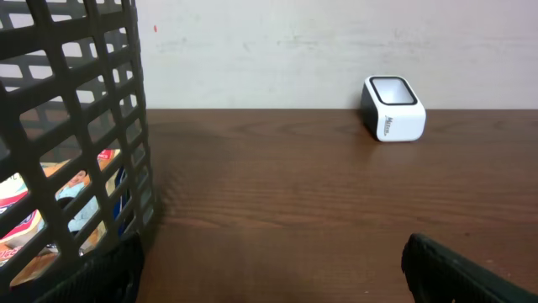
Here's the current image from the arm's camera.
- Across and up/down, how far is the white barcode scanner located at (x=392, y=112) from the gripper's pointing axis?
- 8.2 in right, 2.9 in down
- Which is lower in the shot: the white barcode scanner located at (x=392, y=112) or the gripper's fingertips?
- The gripper's fingertips
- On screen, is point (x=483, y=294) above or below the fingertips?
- Below
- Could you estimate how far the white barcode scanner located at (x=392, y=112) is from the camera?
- Approximately 18.4 in
